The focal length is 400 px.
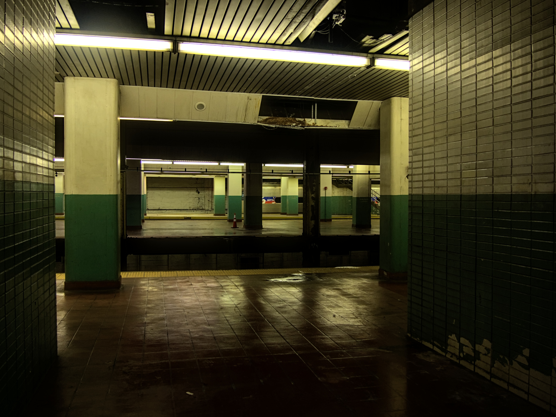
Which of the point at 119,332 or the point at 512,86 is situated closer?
the point at 512,86

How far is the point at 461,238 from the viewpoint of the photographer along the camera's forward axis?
3566 millimetres

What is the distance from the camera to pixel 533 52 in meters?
2.91

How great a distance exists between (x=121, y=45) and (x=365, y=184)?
679 inches

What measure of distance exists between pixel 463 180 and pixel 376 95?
5378 millimetres

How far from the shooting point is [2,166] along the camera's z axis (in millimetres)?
2298

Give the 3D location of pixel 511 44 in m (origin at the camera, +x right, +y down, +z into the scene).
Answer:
(1.78, -1.25, 3.08)

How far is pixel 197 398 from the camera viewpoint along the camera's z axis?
283cm

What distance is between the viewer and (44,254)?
126 inches

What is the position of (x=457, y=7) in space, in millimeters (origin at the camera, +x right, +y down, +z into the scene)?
(1616, -1812, 3630)

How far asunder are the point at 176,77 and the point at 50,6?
3565 mm

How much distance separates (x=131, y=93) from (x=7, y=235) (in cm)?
500

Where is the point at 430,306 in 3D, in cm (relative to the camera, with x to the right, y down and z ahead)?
(149, 96, 394)

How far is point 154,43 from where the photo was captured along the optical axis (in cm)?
502

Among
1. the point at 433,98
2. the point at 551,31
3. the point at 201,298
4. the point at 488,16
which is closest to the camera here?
the point at 551,31

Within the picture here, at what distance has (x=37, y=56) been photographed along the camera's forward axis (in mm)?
3000

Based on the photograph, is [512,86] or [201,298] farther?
[201,298]

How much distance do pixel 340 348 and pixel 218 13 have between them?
394 centimetres

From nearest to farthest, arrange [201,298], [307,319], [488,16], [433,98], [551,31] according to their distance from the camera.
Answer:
[551,31] → [488,16] → [433,98] → [307,319] → [201,298]

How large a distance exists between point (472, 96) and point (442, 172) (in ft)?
2.38

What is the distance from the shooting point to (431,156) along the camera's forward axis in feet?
13.0

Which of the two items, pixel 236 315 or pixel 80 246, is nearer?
pixel 236 315

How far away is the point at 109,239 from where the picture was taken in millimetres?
6354
